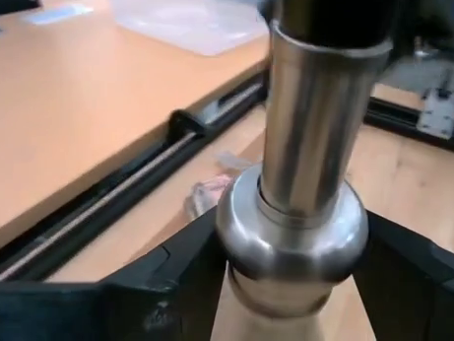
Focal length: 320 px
Measured at the fingertips, my distance to the stand at column 301, row 183 is 4.7 cm.
